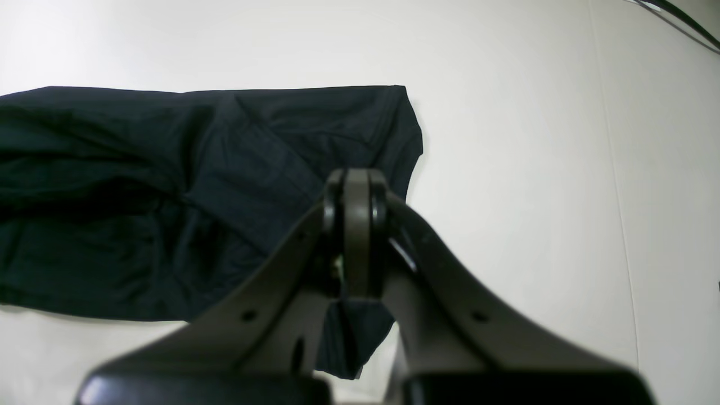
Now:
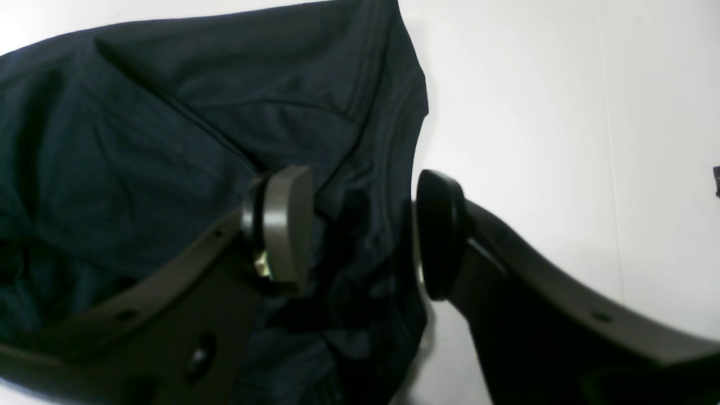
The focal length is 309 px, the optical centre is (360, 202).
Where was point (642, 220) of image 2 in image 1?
[655, 321]
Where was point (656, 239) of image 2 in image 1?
[671, 342]
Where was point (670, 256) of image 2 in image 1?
[687, 363]
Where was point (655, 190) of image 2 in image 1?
[668, 298]
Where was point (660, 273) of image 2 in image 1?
[677, 377]
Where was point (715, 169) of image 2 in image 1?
out of view
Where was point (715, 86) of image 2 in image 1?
out of view
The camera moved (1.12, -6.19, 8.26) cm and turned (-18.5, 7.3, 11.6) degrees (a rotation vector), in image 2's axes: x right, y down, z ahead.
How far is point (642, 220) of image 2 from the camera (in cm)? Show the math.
Same point in image 1: (655, 321)
Lens distortion: small
Without the rotation = (655, 321) rotated by (18.5, -7.3, -11.6) degrees = (585, 161)
Parallax in y = 161 - 220 = -59 px
Pixels from centre = 161 - 202 = -41 px
Depth = (focal length * move down - pixels from centre * move ahead) / parallax = (309 * (-6.19) - (-41) * 8.26) / (-59) = (-1912.71 - (-338.66)) / (-59) = -1574.05 / (-59) = 26.7 cm
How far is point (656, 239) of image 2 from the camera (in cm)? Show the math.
Same point in image 1: (671, 342)
Lens distortion: small
Without the rotation = (671, 342) rotated by (18.5, -7.3, -11.6) degrees = (596, 176)
Parallax in y = 176 - 239 = -63 px
Pixels from centre = 176 - 202 = -26 px
Depth = (focal length * move down - pixels from centre * move ahead) / parallax = (309 * (-6.19) - (-26) * 8.26) / (-63) = (-1912.71 - (-214.76)) / (-63) = -1697.95 / (-63) = 27.0 cm
